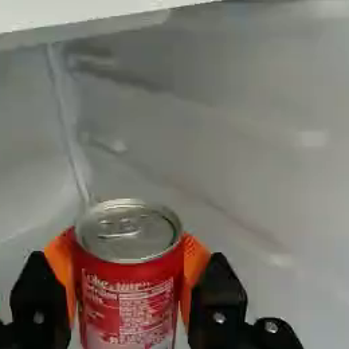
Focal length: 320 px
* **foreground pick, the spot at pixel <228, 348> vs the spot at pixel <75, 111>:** The spot at pixel <228, 348>.
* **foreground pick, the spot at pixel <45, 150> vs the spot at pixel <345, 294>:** The spot at pixel <345, 294>.
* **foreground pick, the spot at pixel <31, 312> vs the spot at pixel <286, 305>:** The spot at pixel <31, 312>.
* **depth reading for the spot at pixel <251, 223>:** 23.5 centimeters.
